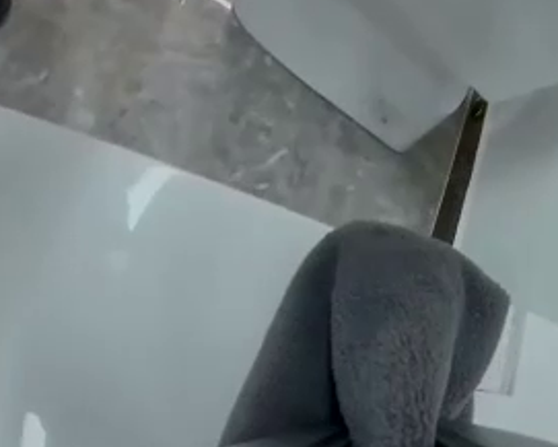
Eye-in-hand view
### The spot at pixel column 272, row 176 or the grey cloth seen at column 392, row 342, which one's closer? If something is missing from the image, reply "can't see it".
The grey cloth seen at column 392, row 342.

